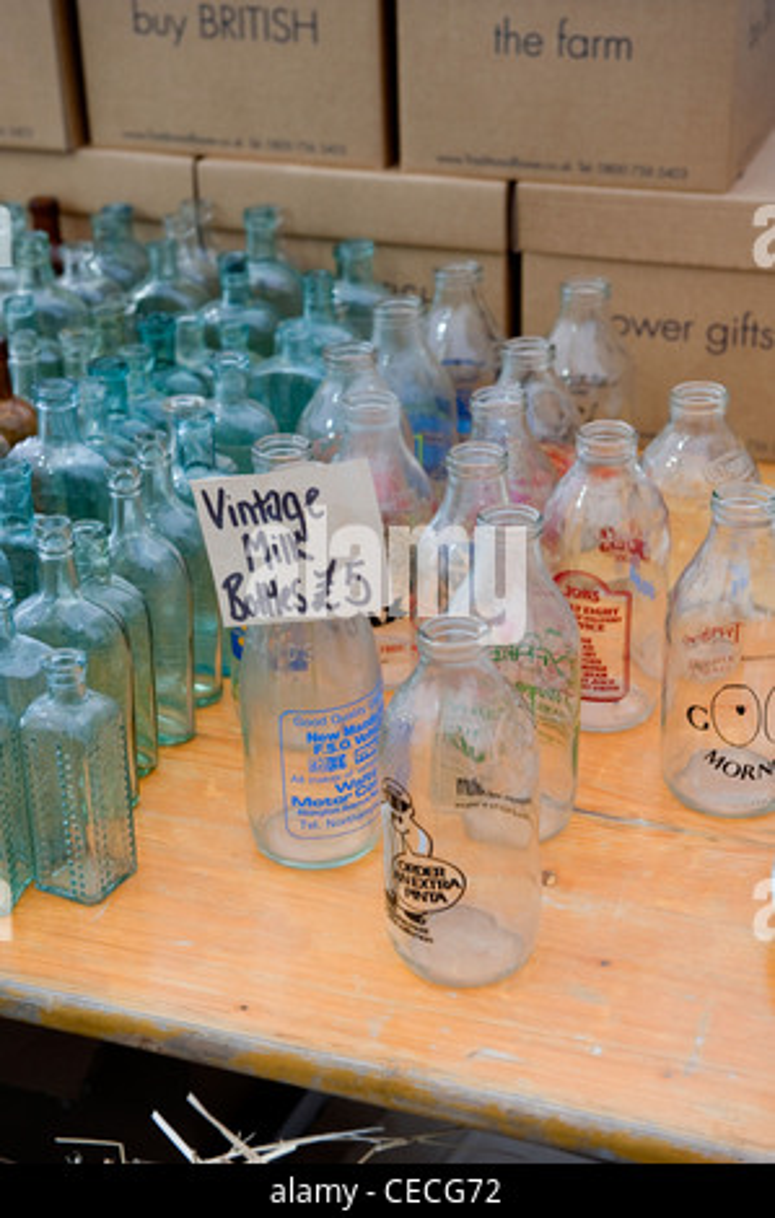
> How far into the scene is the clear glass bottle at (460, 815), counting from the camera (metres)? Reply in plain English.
The depth is 1.29 m.
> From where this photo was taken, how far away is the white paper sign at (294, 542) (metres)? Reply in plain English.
Roughly 1.36 m.
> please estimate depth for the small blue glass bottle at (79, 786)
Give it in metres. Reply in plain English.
The depth is 1.36 m.
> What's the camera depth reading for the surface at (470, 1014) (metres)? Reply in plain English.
Maybe 1.27 m.
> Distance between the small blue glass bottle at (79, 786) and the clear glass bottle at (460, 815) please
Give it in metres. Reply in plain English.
Around 0.22 m.
